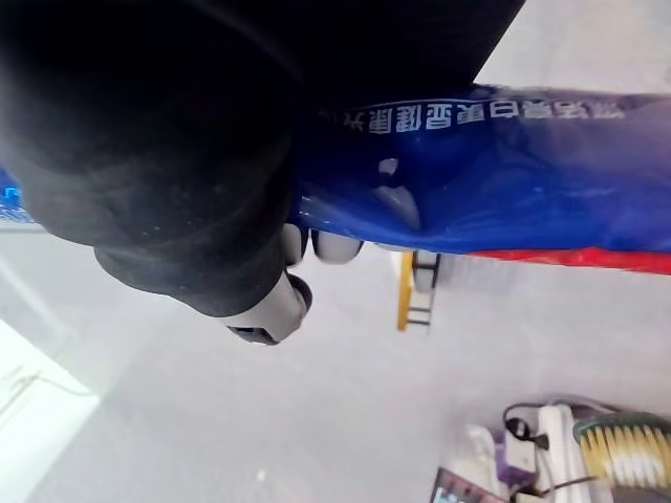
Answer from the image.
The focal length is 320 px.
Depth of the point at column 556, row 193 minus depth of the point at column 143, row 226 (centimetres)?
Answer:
3.3 centimeters
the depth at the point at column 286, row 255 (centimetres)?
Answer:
11.2 centimeters
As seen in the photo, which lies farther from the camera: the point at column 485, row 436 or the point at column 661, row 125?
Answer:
The point at column 485, row 436
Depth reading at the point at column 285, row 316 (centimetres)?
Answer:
11.9 centimeters
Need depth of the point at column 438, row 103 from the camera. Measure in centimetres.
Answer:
10.3 centimeters
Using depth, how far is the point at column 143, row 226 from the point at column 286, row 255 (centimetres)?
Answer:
5.2 centimeters
